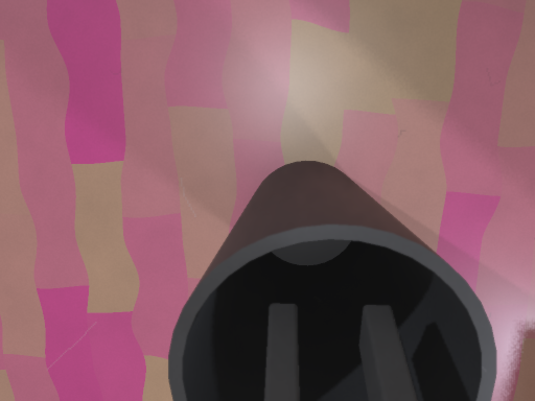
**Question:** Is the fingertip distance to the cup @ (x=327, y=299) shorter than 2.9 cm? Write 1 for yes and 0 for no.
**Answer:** 0

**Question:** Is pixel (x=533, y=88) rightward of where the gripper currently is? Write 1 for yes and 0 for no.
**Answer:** 1

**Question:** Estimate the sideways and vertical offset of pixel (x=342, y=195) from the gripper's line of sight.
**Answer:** 0.4 cm right, 2.1 cm up

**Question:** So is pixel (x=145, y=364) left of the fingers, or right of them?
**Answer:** left

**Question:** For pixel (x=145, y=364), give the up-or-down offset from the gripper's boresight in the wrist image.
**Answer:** 9.9 cm down

